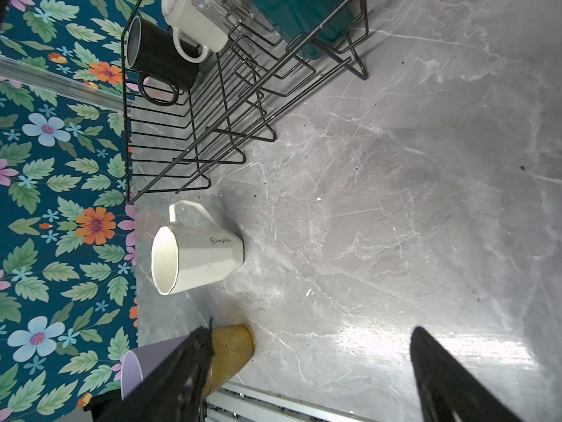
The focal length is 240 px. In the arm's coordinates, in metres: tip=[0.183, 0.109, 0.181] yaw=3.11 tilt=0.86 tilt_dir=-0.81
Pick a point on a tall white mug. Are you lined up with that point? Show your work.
Tall white mug: at (194, 259)
Where the gripper would land if lowered straight down: (419, 272)
Offset right in the picture ≈ -0.246 m
Offset up in the picture ≈ 0.004 m
Picture right, in the arm's axes = (cos(yaw), sin(yaw)) = (cos(3.11), sin(3.11)) = (-1.000, 0.032)
Picture up, in the arm's axes = (-sin(yaw), cos(yaw)) = (-0.032, -1.000)
Move = offset right × picture right + offset up × picture up = -0.246 × (-1.000, 0.032) + 0.004 × (-0.032, -1.000) = (0.246, -0.012) m
Goal = tip + move = (0.183, 0.109) + (0.246, -0.012) = (0.429, 0.097) m
Distance to move = √(0.246² + (-0.012)²) = 0.246 m
Lined up (within 0.02 m)? 0.246 ≥ 0.02, so no
